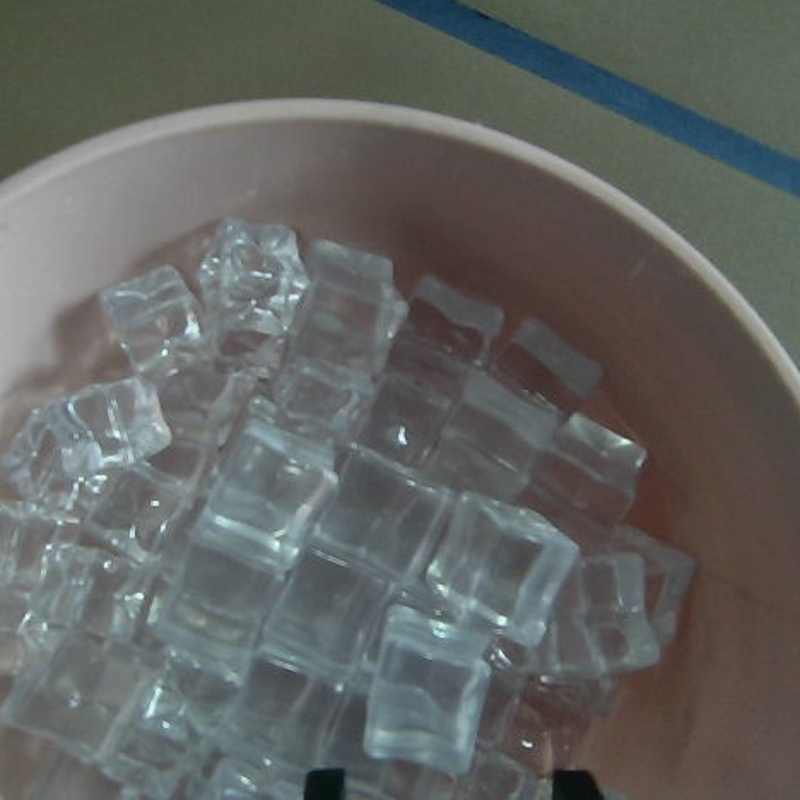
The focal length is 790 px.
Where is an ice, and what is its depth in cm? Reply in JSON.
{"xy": [501, 564], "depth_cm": 17.6}
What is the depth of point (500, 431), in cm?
18.1
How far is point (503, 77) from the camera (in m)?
0.236
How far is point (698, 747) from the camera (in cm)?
17.5
